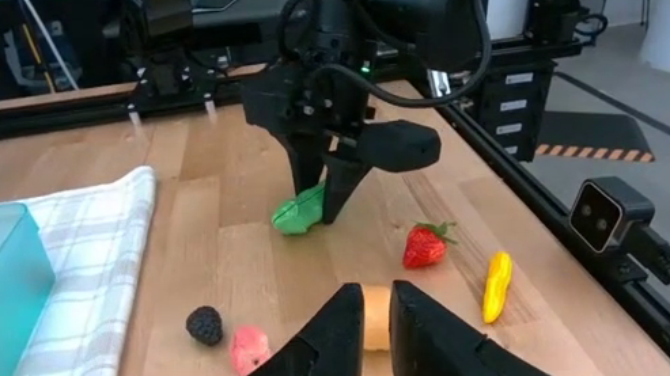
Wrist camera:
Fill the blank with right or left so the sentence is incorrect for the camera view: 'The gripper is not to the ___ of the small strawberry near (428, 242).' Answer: left
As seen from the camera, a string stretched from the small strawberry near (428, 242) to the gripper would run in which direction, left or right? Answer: left
